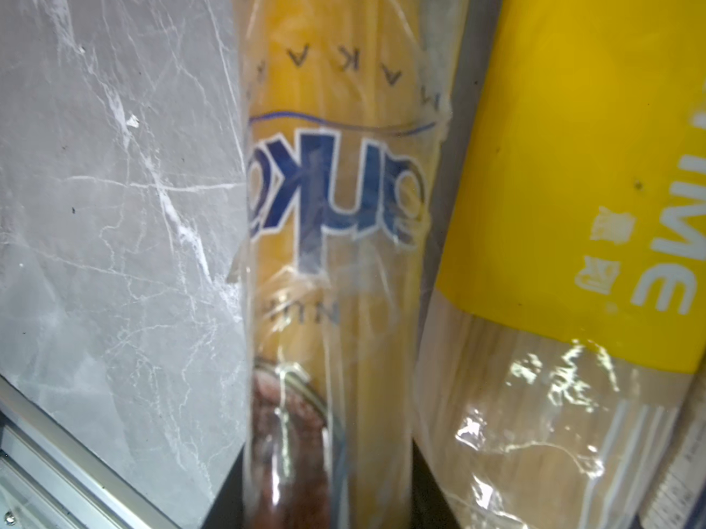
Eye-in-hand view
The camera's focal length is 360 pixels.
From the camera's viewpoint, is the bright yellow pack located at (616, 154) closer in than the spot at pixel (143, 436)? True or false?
true
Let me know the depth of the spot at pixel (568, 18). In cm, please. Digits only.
9.6
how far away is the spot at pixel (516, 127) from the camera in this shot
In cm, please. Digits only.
10.6
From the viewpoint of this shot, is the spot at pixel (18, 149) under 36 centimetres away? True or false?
true
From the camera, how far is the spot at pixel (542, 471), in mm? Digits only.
121
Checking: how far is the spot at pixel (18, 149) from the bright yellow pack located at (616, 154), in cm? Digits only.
29.0
